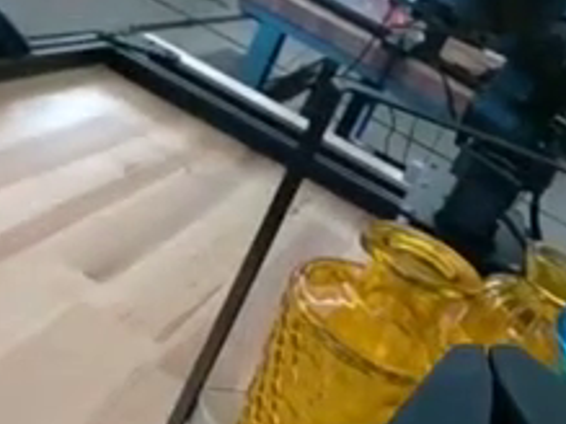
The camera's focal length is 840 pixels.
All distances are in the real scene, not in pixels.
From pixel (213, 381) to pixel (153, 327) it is 46 mm.
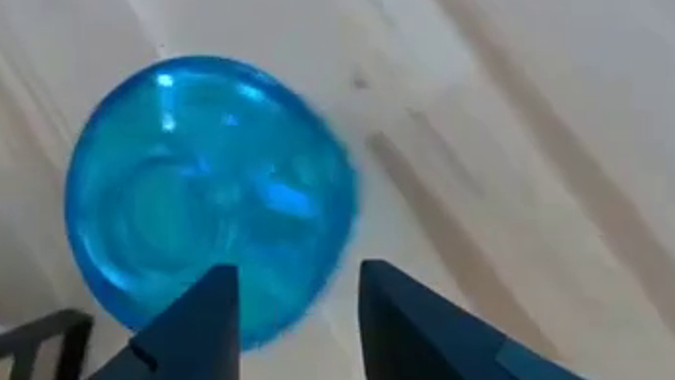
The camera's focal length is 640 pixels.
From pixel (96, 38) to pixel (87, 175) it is 114 mm.
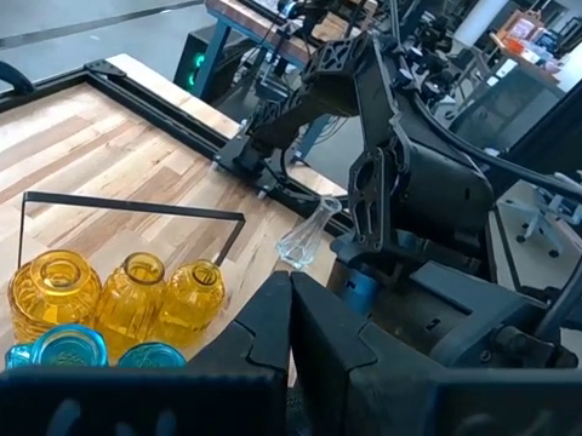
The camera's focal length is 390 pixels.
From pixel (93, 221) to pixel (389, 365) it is 556 mm.
